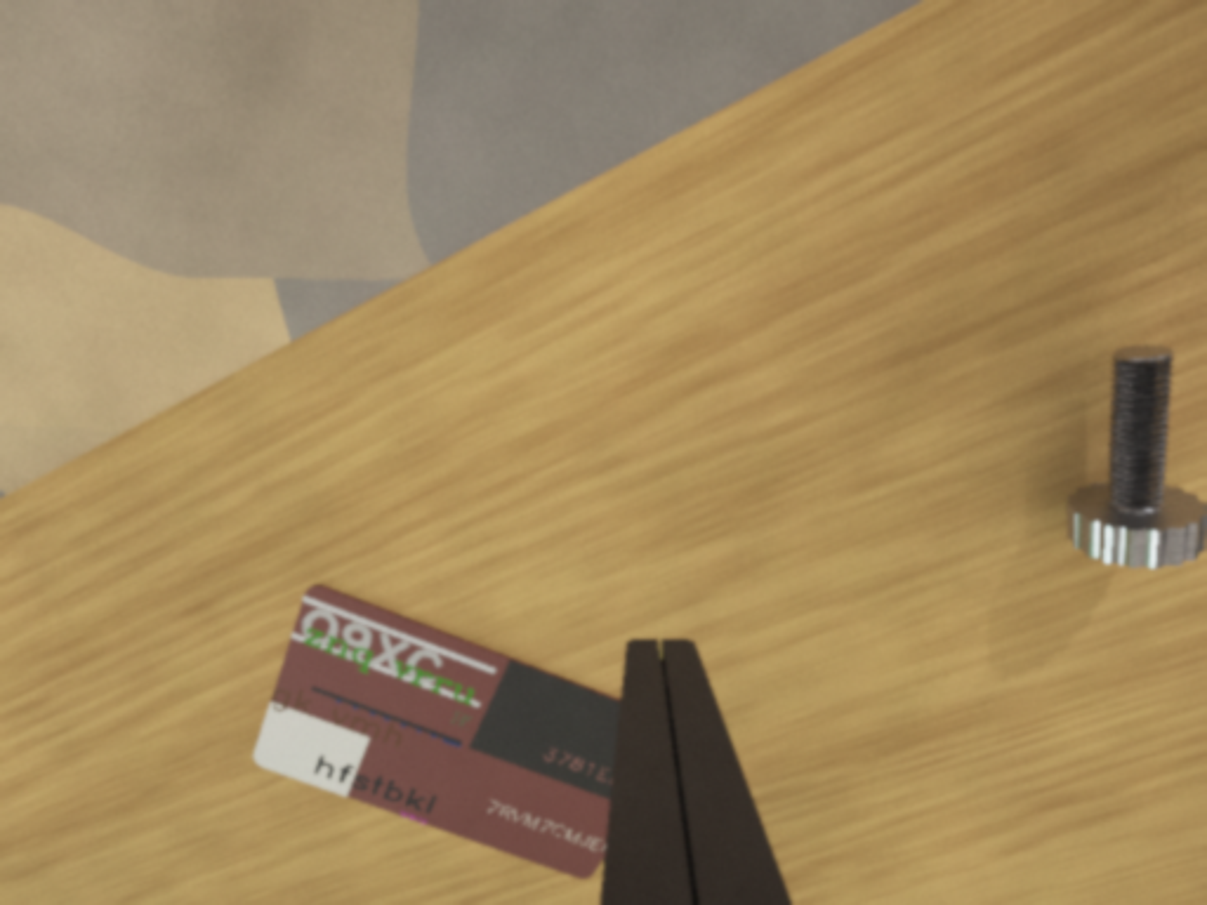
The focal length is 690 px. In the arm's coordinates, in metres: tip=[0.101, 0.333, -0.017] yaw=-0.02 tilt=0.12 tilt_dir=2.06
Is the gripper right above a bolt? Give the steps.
Bolt: pixel (1137, 474)
Going straight down, the gripper lands at: (656, 581)
Gap right in the picture ≈ 0.077 m
Gap up in the picture ≈ 0.031 m
Picture right, in the arm's axes = (cos(yaw), sin(yaw)) = (cos(-0.02), sin(-0.02)) = (1.000, -0.020)
Picture up, in the arm's axes = (-sin(yaw), cos(yaw)) = (0.020, 1.000)
Move = gap right × picture right + gap up × picture up = 0.077 × (1.000, -0.020) + 0.031 × (0.020, 1.000) = (0.078, 0.029) m
New position = tip + move = (0.101, 0.333) + (0.078, 0.029) = (0.179, 0.362) m
Length of the move = √(0.078² + 0.029²) = 0.083 m
Lined up (within 0.02 m)? 0.083 ≥ 0.02, so no
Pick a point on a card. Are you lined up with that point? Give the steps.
Card: pixel (444, 731)
Going straight down, the gripper lands at: (656, 581)
Gap right in the picture ≈ -0.046 m
Gap up in the picture ≈ -0.040 m
Picture right, in the arm's axes = (cos(yaw), sin(yaw)) = (cos(-0.02), sin(-0.02)) = (1.000, -0.020)
Picture up, in the arm's axes = (-sin(yaw), cos(yaw)) = (0.020, 1.000)
Move = gap right × picture right + gap up × picture up = -0.046 × (1.000, -0.020) + (-0.040) × (0.020, 1.000) = (-0.047, -0.039) m
New position = tip + move = (0.101, 0.333) + (-0.047, -0.039) = (0.054, 0.294) m
Length of the move = √((-0.047)² + (-0.039)²) = 0.061 m
Lined up (within 0.02 m)? 0.061 ≥ 0.02, so no
